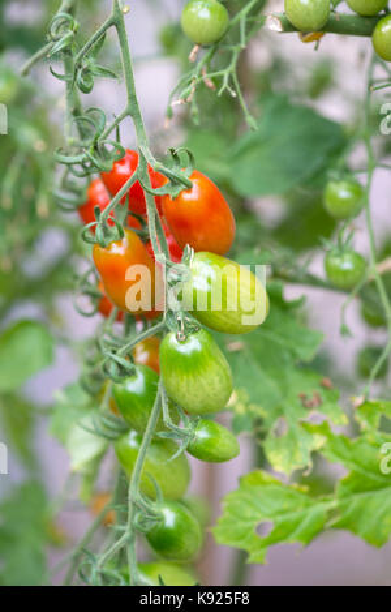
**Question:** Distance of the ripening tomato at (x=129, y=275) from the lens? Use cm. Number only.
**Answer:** 48.6

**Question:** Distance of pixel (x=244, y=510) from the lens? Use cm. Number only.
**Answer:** 58.9

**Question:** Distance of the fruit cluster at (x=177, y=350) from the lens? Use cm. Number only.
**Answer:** 44.7

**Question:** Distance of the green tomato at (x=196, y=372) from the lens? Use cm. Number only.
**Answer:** 44.6

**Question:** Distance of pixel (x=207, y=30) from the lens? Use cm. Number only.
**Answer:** 51.2

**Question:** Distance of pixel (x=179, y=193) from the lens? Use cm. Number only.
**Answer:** 47.5

